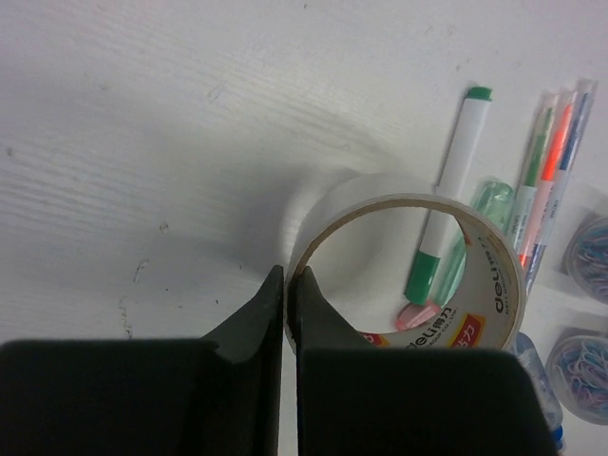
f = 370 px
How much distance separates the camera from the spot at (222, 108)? About 15.6 cm
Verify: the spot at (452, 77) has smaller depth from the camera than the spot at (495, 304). No
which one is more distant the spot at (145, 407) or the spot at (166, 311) The spot at (166, 311)
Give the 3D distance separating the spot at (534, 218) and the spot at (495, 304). About 12.0 cm
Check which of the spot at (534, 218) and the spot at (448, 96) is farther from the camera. The spot at (534, 218)
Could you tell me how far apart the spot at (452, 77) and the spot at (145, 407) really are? About 20.2 cm
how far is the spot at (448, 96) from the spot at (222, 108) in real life About 11.6 cm
